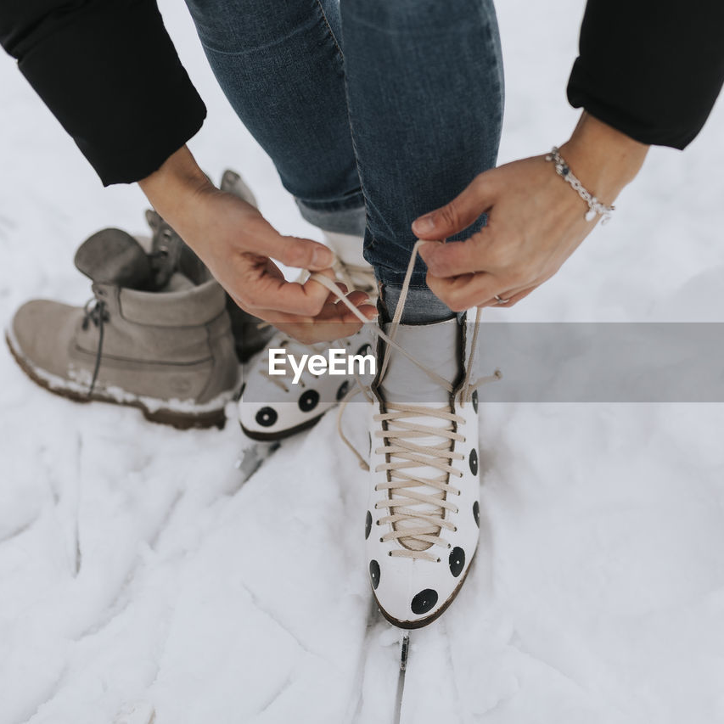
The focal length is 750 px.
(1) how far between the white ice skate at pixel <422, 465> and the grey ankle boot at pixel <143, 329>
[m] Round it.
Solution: 0.33 meters
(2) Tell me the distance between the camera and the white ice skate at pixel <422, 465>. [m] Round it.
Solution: 0.61 meters
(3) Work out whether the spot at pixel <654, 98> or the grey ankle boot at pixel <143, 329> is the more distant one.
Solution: The grey ankle boot at pixel <143, 329>
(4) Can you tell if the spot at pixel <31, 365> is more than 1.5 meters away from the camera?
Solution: No
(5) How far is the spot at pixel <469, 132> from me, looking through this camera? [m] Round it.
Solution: 0.46 meters
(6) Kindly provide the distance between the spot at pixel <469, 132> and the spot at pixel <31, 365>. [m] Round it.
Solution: 0.58 meters
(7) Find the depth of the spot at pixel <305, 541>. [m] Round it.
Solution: 0.65 meters
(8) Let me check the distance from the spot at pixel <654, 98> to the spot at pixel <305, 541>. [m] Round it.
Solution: 0.45 meters
